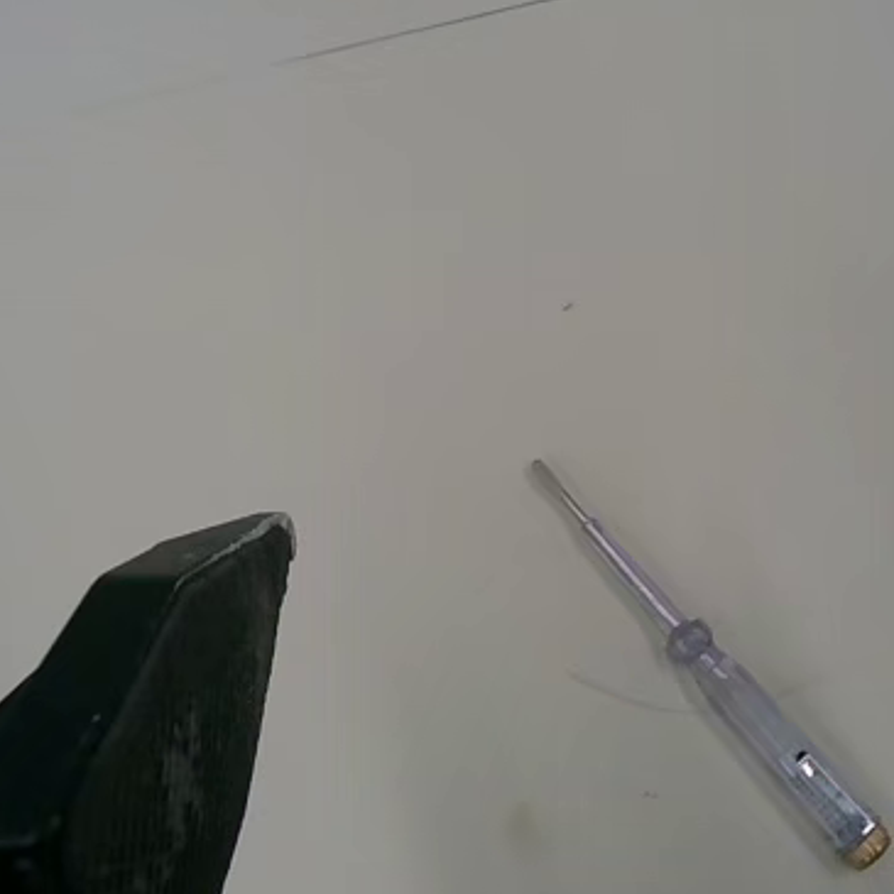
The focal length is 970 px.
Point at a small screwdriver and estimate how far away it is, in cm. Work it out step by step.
Location: (716, 669)
Edges: (535, 464), (874, 860)
Size in the image = sqrt((874 - 535)^2 + (860 - 464)^2) = 521 px
Real size ≈ 13.5 cm
Depth = focal length * real size / size in the image = 970 * 13.5 / 521 = 25.1 cm
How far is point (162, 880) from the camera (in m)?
0.068
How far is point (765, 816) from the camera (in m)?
0.237
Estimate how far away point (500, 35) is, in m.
0.373
